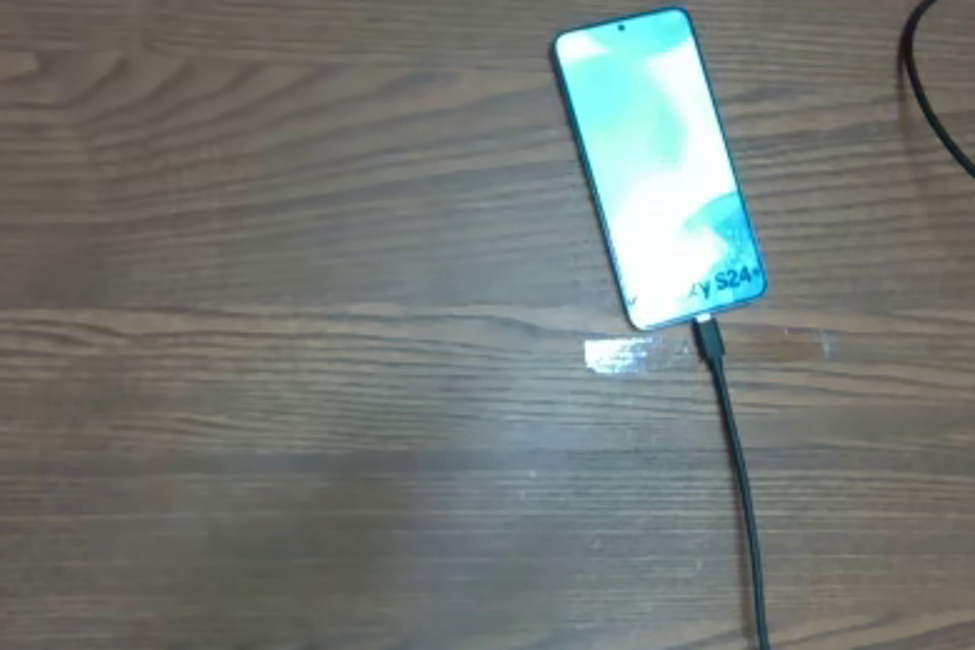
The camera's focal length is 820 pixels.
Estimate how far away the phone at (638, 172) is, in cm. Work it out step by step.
Actual span ≈ 7.5 cm
Opposite edges: (590, 186), (726, 147)
Span in pixels = √((726 - 590)² + (186 - 147)²) = 141 px
Depth = focal length · actual span / span in pixels = 820 · 7.5 / 141 = 43.6 cm
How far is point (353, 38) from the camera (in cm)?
40.3
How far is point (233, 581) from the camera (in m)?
0.387
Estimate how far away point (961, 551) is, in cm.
44.1
